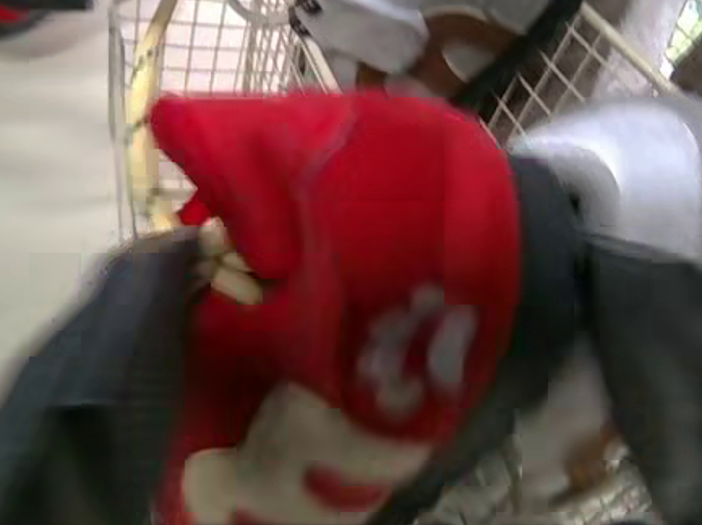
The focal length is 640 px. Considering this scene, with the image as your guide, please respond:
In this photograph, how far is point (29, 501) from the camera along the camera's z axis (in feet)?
0.204

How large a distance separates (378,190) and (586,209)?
3.9 cm

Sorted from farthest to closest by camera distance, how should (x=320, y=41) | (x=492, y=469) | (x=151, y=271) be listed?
(x=320, y=41), (x=492, y=469), (x=151, y=271)

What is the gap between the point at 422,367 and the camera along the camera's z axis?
0.092 m

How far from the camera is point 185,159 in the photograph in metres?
0.096

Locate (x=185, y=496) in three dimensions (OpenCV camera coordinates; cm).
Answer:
(-2.6, 3.6, 10.1)

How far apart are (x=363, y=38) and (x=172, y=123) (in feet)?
0.393

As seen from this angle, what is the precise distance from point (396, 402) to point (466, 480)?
1.24 inches

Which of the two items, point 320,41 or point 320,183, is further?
point 320,41

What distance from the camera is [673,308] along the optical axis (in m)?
0.081

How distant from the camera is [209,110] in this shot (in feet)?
0.318

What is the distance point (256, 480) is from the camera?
9.9 centimetres

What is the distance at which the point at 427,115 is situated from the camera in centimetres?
9.4

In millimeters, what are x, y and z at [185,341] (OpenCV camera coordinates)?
(-24, 11, 92)

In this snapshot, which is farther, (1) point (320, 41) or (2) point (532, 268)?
(1) point (320, 41)

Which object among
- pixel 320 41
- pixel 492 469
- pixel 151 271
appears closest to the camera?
pixel 151 271

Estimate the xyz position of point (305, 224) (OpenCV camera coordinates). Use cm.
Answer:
(-0.6, -0.5, 8.8)

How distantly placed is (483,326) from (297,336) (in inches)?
1.03

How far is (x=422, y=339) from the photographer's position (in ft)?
0.296

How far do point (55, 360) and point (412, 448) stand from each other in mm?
54

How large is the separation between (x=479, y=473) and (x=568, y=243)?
4.6 centimetres

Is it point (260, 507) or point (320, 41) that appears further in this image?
point (320, 41)

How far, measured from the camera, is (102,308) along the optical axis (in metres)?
0.076
